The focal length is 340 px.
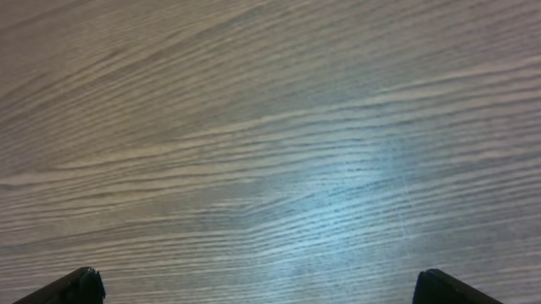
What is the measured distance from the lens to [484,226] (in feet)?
0.743

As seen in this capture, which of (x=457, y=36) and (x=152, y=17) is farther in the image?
(x=152, y=17)

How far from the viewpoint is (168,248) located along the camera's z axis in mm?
273

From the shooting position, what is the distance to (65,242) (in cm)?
29.9

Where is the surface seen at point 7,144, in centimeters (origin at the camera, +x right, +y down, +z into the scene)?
(-28.9, -0.8, 35.5)

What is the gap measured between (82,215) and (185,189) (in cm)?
10.7

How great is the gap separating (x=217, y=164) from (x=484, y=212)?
202mm

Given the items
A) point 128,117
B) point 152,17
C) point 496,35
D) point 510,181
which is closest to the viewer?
point 510,181

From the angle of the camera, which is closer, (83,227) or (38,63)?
(83,227)

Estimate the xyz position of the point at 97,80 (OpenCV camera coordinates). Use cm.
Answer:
(-18.5, -7.6, 35.3)

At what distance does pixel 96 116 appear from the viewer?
338mm

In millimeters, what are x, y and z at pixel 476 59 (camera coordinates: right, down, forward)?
(158, -71, 264)

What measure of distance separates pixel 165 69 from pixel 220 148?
11.0 cm

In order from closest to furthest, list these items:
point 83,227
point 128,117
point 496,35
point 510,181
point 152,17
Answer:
point 510,181 < point 496,35 < point 83,227 < point 128,117 < point 152,17

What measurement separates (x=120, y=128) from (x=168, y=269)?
14.8 cm

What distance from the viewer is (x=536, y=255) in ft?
0.704

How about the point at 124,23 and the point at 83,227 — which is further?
the point at 124,23

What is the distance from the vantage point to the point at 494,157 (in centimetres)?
23.9

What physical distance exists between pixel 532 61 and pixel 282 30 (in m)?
0.197

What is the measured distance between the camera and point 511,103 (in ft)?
0.813

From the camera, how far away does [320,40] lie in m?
0.303

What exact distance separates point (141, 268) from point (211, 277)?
0.063 m

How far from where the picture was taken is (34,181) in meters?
0.330
